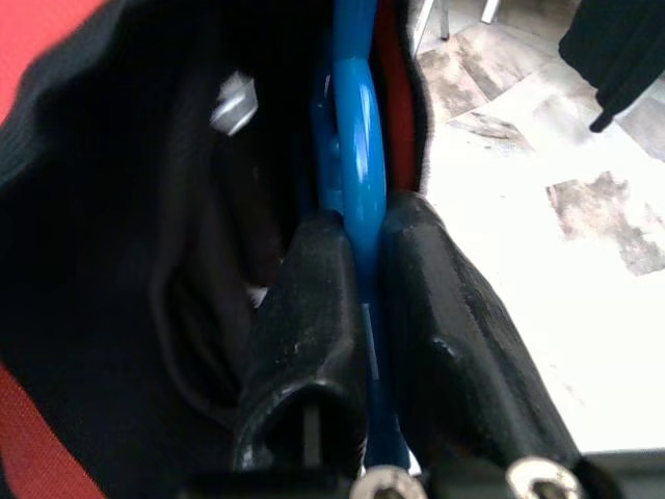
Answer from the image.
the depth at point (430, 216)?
Around 83 mm.
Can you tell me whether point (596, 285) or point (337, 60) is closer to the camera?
Point (337, 60).
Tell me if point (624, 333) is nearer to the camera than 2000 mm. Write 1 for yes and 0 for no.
1
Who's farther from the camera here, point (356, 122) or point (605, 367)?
Point (605, 367).
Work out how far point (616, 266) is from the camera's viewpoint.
Around 997 mm.
